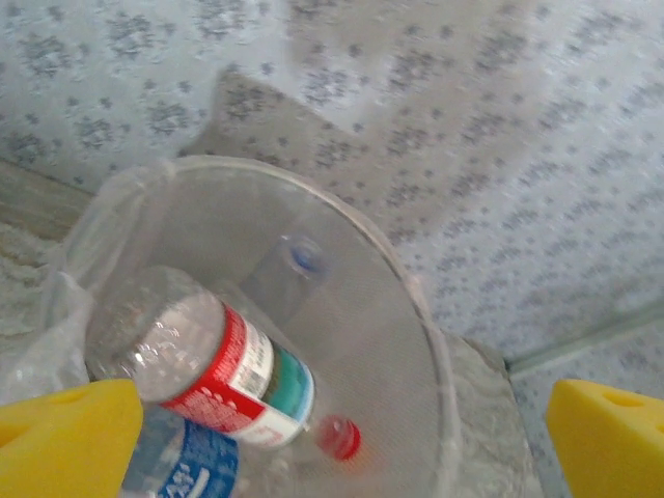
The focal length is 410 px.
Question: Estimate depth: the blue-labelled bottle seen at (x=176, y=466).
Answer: 217 mm

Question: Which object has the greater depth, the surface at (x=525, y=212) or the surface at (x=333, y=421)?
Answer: the surface at (x=525, y=212)

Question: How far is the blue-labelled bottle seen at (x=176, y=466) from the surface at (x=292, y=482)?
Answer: 172 mm

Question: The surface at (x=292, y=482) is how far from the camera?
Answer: 356 mm

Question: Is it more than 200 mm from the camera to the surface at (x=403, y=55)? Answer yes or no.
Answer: yes

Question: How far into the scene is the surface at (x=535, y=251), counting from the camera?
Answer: 651 mm

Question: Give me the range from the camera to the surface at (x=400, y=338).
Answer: 337 mm

